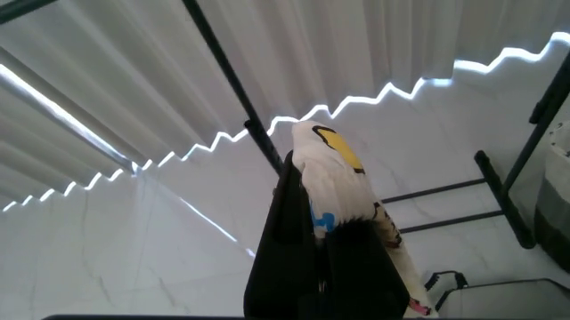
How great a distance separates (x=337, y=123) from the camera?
152.9 cm

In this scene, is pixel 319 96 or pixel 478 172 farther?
pixel 319 96

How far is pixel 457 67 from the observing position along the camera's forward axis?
4.868ft

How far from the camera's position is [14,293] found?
156.7 cm

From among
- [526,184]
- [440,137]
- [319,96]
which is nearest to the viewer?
[526,184]

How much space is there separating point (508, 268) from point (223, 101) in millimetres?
1422

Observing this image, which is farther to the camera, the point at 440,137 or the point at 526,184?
the point at 440,137

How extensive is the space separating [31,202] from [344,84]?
7.146 ft

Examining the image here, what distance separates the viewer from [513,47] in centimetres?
142.9

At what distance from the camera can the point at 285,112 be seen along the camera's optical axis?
1665 millimetres

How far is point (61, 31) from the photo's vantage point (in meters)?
1.139

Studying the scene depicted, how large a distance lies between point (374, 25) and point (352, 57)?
18.1cm

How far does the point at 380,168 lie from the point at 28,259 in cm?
203.5

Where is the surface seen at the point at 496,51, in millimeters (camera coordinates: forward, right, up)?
(1428, 1072, 570)

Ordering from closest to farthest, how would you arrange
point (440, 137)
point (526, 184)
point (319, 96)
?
point (526, 184)
point (440, 137)
point (319, 96)

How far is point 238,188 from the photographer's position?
4.965 ft

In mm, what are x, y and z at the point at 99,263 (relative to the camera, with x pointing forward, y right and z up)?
(1519, -960, -521)

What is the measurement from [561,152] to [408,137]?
67.0 cm

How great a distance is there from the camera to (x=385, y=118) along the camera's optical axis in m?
1.458

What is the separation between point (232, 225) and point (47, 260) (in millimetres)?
1138

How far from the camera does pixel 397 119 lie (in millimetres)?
1434

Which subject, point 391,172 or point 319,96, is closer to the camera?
point 391,172

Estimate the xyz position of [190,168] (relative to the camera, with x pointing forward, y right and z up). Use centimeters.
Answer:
(168.5, -53.3, -2.4)
